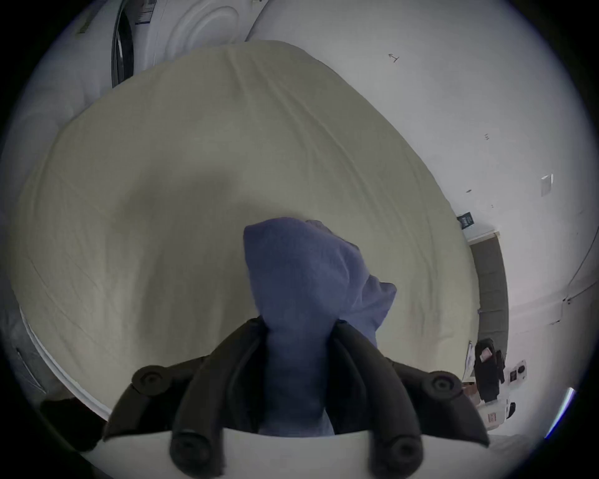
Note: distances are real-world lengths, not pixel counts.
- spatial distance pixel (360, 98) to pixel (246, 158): 74.8 cm.
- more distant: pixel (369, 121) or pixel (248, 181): Pixel (369, 121).
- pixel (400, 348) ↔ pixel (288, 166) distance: 35.5 cm.
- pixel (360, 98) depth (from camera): 59.2 cm.
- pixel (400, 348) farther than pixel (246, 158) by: 5.6 cm.
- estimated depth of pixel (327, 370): 7.7 cm.
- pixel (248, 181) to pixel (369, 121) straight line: 54.4 cm.
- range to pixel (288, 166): 22.3 cm.
